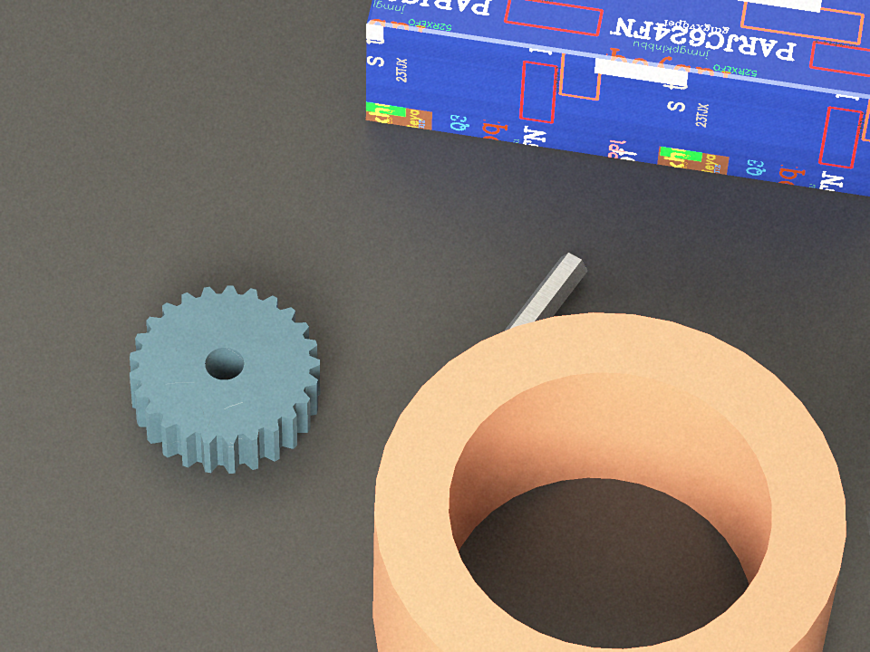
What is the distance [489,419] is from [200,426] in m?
0.08

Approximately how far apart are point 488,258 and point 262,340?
0.07 m

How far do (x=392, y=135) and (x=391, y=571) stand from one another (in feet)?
0.56

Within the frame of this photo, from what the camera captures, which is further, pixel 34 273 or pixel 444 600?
pixel 34 273

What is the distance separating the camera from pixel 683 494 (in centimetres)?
93.6

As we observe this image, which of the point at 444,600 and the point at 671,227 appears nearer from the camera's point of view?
the point at 444,600

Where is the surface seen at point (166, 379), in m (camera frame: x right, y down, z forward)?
(-0.067, 0.013, 0.940)

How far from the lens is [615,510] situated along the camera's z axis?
36.90 inches

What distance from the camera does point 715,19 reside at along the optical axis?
97.1 centimetres

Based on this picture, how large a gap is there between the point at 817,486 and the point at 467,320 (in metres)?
0.12

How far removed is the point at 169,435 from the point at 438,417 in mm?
78

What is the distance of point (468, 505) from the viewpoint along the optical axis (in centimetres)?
91.9

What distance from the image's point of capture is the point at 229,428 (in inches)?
36.69

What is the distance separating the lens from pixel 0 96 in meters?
1.01

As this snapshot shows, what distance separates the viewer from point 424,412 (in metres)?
0.90

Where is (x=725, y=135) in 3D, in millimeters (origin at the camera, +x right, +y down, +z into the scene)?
(76, -50, 981)

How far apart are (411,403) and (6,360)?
12.1 cm

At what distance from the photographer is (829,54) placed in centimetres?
96.6

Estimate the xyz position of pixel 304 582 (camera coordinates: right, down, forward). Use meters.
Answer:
(-0.032, 0.063, 0.924)

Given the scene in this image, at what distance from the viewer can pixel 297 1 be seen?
1.03 m
